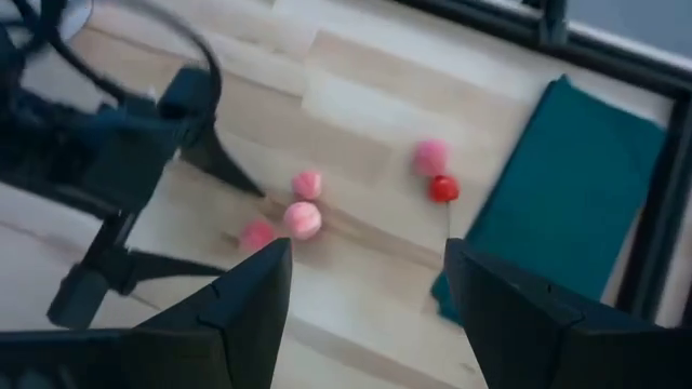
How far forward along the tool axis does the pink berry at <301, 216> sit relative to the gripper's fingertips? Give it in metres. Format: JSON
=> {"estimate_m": 0.175}
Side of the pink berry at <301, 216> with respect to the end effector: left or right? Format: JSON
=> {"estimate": "left"}
